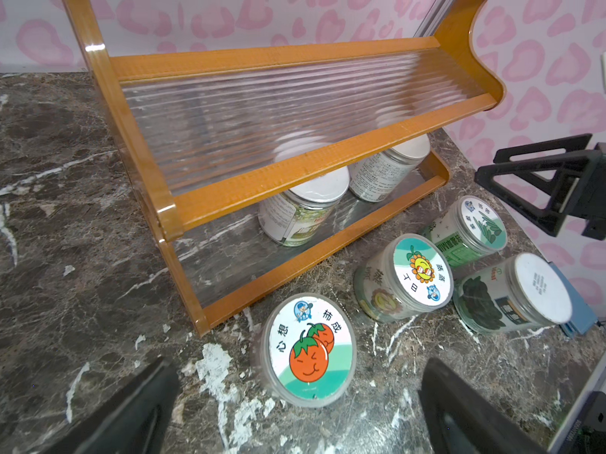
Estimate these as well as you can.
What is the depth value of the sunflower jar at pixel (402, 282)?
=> About 27.2 centimeters
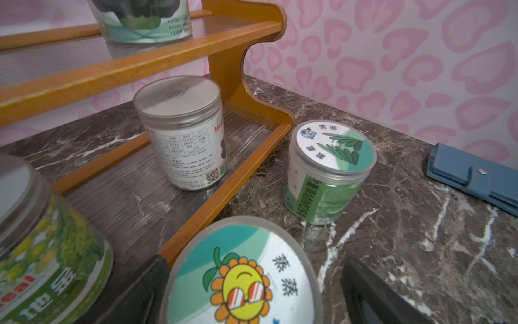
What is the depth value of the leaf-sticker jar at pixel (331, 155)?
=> About 16.9 centimeters
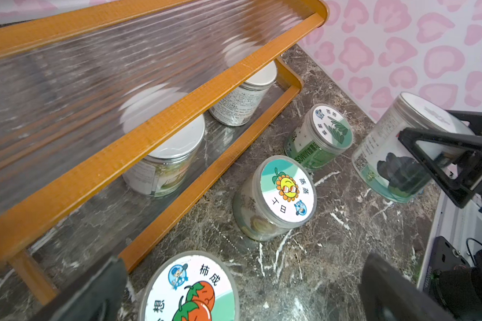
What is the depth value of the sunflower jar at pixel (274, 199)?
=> About 28.8 centimeters
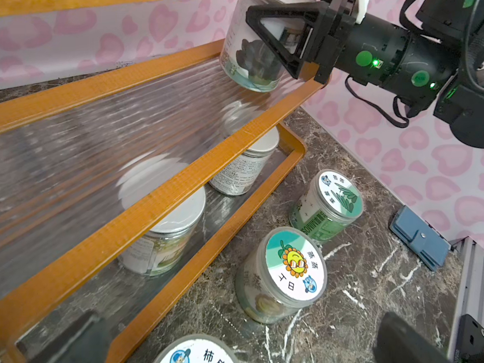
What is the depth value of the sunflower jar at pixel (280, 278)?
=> About 29.8 centimeters
